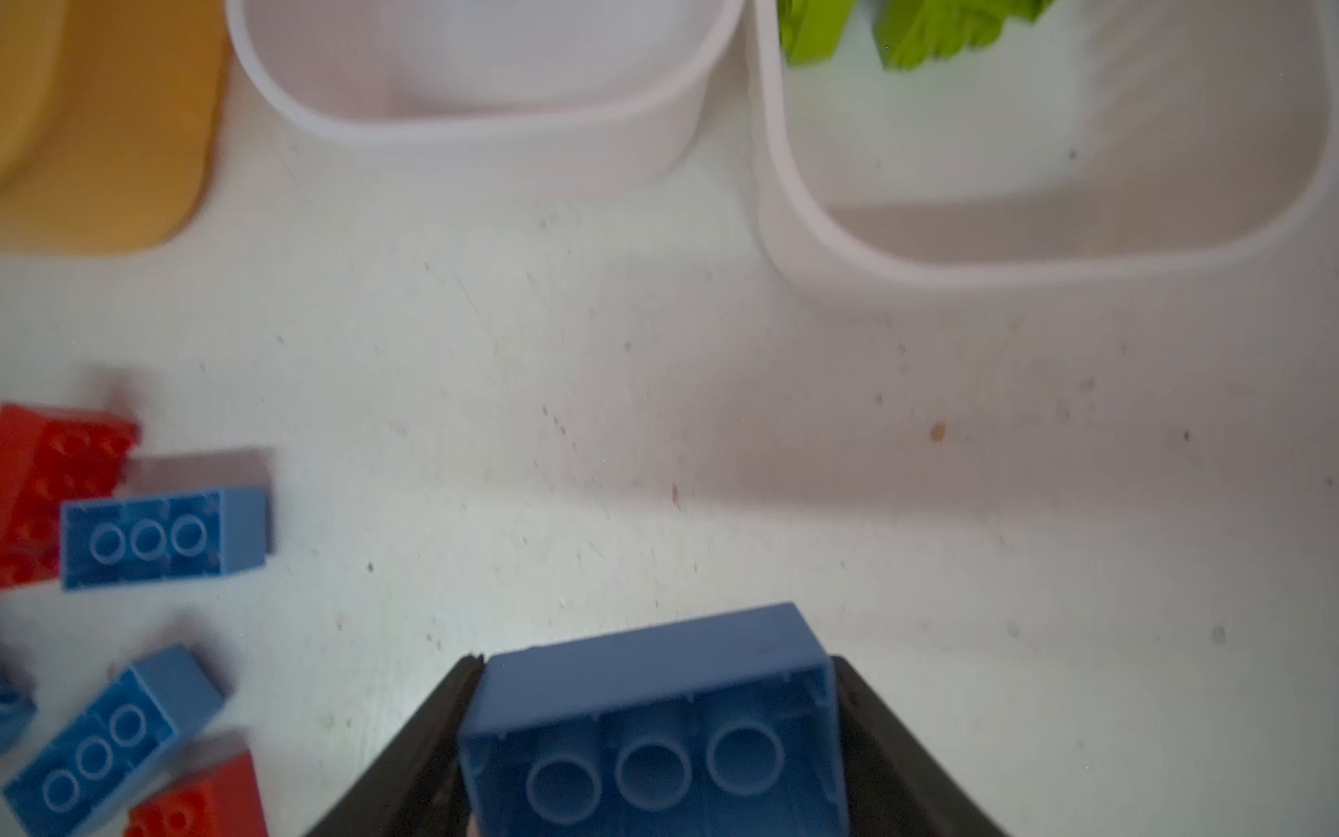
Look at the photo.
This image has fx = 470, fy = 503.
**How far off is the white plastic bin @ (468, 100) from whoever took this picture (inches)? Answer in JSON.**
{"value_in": 8.2}

